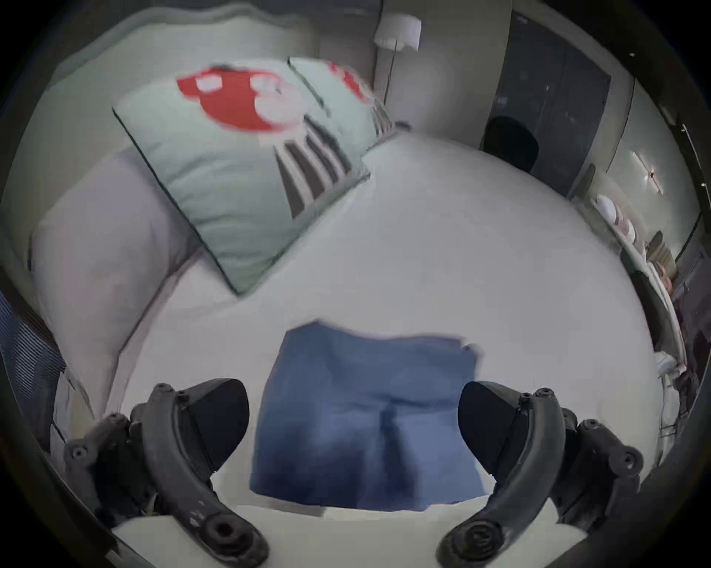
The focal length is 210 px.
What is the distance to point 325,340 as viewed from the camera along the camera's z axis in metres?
0.217

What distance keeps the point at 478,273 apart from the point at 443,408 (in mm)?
223

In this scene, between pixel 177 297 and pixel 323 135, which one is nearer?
pixel 177 297

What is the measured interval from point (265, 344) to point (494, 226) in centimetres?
49.0

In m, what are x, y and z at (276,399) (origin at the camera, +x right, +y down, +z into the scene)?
(-0.077, 0.112, 0.174)

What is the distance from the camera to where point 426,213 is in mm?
389

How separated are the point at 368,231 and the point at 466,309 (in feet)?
0.636

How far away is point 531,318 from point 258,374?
1.297 ft

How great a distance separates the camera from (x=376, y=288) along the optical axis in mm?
273

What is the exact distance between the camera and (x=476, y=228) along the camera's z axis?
380mm

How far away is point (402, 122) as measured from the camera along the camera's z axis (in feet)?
4.345

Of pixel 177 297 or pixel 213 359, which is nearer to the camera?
pixel 213 359

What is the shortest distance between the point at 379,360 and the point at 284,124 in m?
0.351

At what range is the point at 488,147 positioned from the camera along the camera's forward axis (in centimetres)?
118.3

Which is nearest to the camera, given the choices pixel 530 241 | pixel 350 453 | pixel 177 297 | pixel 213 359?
pixel 350 453

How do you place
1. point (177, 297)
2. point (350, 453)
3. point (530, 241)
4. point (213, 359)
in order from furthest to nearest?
point (530, 241) → point (177, 297) → point (213, 359) → point (350, 453)

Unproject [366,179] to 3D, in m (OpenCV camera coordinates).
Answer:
(0.024, -0.242, 0.450)

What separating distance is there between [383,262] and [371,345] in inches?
5.15

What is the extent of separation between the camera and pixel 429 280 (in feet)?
0.946

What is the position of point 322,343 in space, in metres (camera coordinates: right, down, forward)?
(-0.036, 0.063, 0.215)

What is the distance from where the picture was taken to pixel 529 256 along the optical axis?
352mm

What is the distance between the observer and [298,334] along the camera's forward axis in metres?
0.221

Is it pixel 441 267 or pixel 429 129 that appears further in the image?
pixel 429 129
